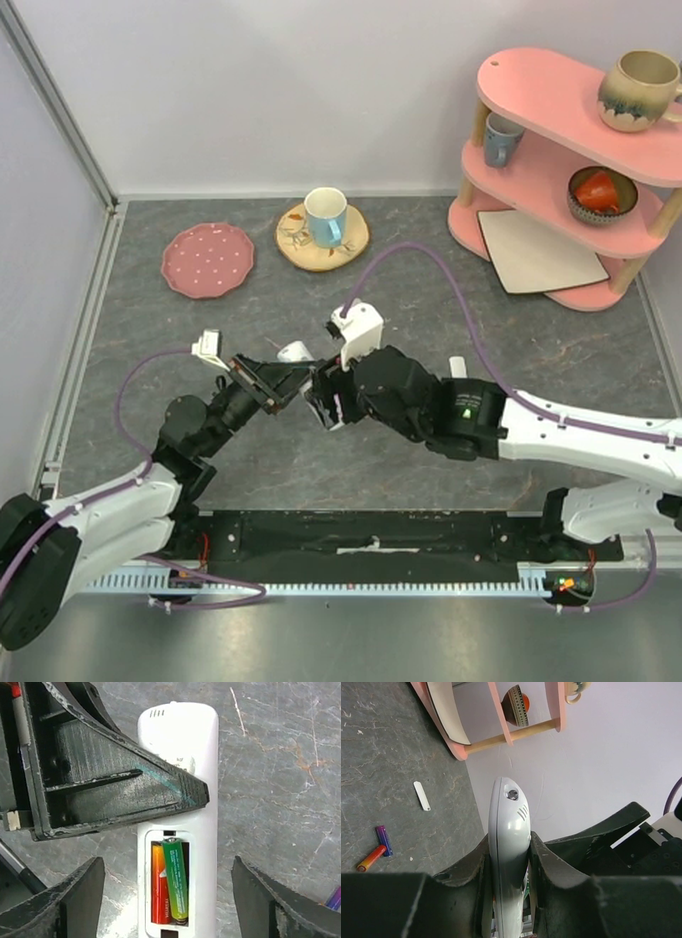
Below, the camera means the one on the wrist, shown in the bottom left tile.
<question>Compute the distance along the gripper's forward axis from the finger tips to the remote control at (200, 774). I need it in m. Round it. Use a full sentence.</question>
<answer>Along the gripper's pointing direction, the remote control at (200, 774) lies ahead of the fingertips by 0.05 m.</answer>
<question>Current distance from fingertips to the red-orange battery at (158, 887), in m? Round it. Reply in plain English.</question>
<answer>Straight-line range from the fingertips to the red-orange battery at (158, 887): 0.03 m.</answer>
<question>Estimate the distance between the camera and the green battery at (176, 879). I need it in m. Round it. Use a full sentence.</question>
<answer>The camera is separated from the green battery at (176, 879) by 0.17 m.</answer>
